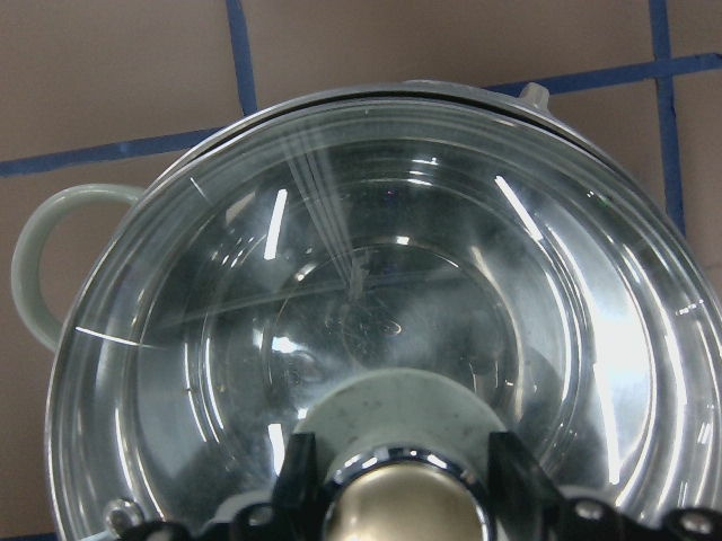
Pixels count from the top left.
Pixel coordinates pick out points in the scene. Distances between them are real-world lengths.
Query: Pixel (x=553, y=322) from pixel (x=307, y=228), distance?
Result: 117 mm.
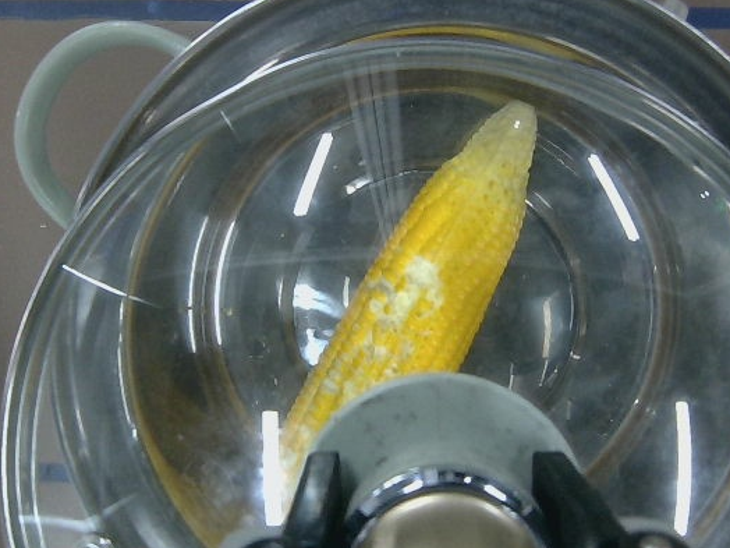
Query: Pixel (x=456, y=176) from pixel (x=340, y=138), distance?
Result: 45 mm.
